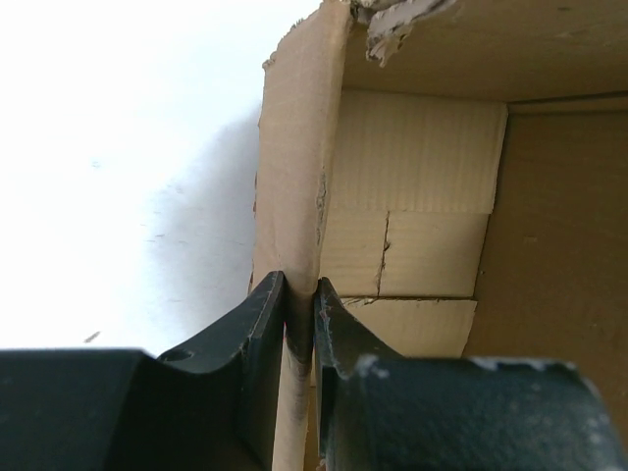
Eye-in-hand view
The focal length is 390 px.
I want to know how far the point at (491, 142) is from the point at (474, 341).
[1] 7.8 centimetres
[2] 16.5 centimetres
2
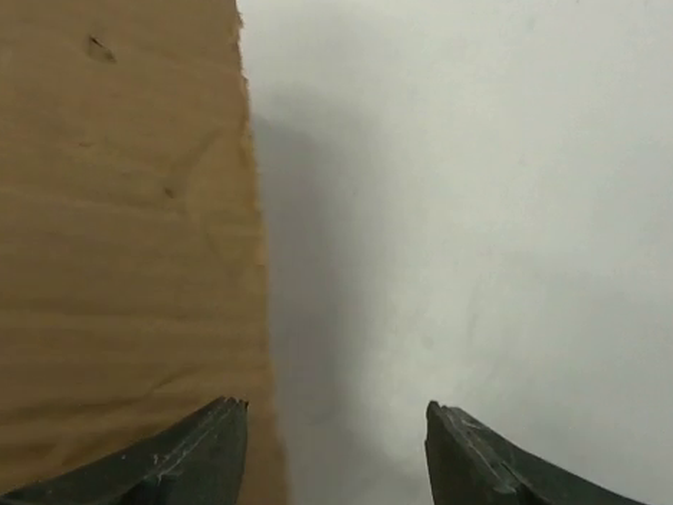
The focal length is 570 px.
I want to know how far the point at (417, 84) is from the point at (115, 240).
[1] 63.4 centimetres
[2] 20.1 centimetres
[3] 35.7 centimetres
2
